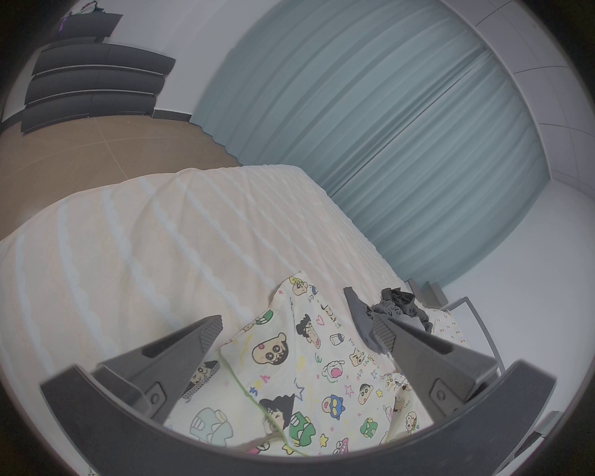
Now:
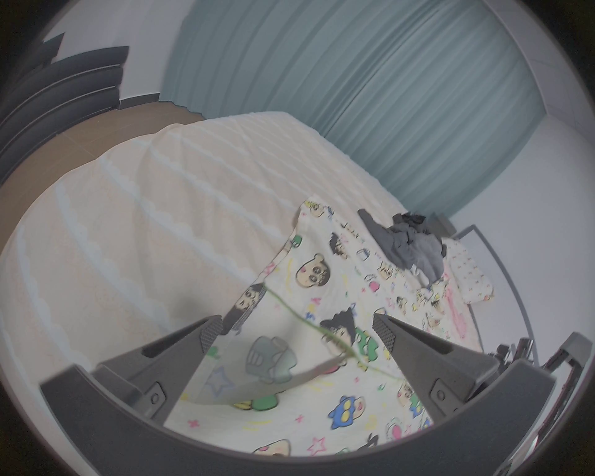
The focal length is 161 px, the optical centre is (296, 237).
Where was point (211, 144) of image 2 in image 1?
[213, 203]
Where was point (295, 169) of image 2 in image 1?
[289, 239]
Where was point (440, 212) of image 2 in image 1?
[434, 281]
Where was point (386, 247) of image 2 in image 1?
[364, 332]
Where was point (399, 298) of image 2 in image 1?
[365, 385]
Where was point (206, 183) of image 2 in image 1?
[195, 252]
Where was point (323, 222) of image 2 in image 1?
[301, 302]
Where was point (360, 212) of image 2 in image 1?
[346, 290]
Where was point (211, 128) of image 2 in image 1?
[219, 182]
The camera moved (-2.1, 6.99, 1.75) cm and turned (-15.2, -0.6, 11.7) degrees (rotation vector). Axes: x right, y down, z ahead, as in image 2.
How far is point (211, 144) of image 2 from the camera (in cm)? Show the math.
Same point in image 1: (213, 203)
Lens distortion: too large to triangulate
Depth by eye ~ 26.1 cm
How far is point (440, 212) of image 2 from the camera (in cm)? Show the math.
Same point in image 1: (434, 281)
Lens distortion: too large to triangulate
Depth by eye ~ 146.8 cm
